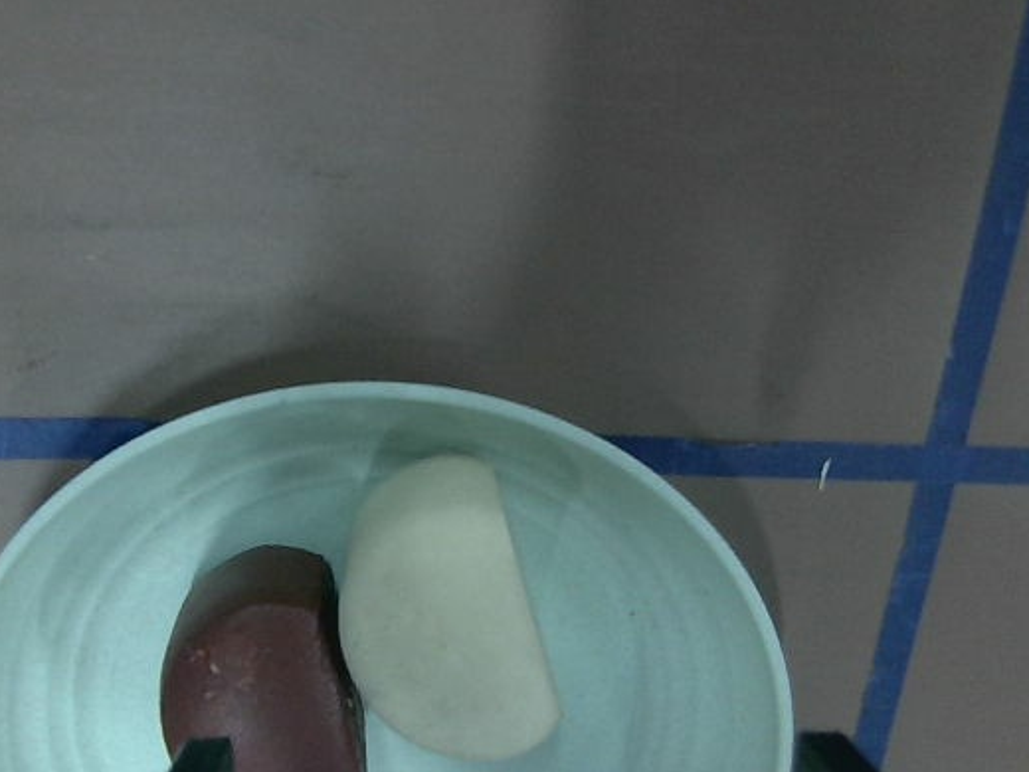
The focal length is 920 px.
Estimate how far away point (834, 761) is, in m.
0.13
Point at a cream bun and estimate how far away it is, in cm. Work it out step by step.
Location: (448, 610)
Edge pixels: (394, 473), (476, 761)
Size in pixels = √((476 − 394)² + (761 − 473)²) = 299 px
Physical size ≈ 6.4 cm
Distance = focal length × physical size ÷ size in pixels = 920 × 6.4 ÷ 299 = 19.7 cm
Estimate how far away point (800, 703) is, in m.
0.24
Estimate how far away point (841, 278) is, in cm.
20.6
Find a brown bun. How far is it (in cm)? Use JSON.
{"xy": [268, 695], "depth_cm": 18.9}
